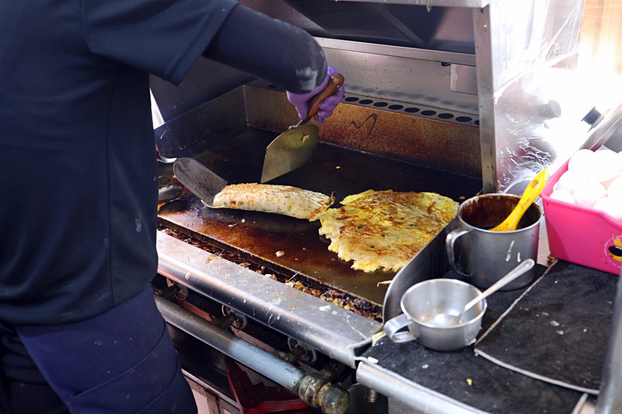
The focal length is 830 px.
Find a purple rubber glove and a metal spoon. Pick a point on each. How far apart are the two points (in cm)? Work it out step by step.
Purple rubber glove: pixel (323, 105), depth ≈ 134.5 cm
Metal spoon: pixel (491, 290), depth ≈ 101.3 cm
Gap across the image ≈ 33.2 cm
Depth gap = 134.5 - 101.3 = 33.2 cm
Distance = √(gap across the image² + depth gap²) = √(33.2² + 33.2²) = 47.0 cm
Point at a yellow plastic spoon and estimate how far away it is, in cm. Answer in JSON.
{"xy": [524, 202], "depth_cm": 108.3}
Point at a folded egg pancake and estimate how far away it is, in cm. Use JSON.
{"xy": [385, 227], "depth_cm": 133.6}
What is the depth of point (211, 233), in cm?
137.6
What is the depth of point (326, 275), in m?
1.22
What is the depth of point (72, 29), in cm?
90.9
